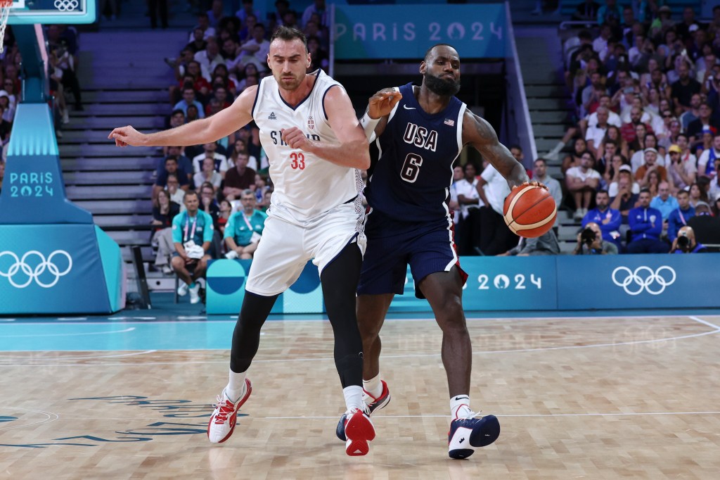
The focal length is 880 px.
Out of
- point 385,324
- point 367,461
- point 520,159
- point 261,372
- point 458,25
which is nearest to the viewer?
point 367,461

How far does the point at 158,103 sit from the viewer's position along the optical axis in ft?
59.8

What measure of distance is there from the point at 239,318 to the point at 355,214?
2.74 feet

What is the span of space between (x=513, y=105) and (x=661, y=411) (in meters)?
13.1

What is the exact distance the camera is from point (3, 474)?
155 inches

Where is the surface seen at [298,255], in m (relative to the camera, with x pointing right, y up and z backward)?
(-0.32, -0.08, -4.58)

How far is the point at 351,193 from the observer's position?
15.3ft

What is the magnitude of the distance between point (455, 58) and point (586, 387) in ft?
8.58

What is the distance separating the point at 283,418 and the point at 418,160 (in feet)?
5.57

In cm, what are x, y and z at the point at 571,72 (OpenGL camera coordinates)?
(420, 331, -1755)

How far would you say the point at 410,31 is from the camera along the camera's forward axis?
1742 cm

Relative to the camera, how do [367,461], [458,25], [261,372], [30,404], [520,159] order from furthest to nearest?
[458,25] → [520,159] → [261,372] → [30,404] → [367,461]

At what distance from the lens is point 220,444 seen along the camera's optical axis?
15.0ft

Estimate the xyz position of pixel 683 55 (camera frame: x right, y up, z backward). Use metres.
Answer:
(6.16, 3.51, -16.84)

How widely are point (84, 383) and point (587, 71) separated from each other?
43.2 feet

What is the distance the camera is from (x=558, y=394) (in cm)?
586

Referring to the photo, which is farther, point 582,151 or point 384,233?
point 582,151

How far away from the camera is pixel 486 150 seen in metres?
4.94

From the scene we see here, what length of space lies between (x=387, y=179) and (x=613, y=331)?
5384 millimetres

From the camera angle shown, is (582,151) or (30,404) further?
(582,151)

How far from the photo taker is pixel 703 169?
15023mm

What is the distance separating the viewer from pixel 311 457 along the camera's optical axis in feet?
14.1
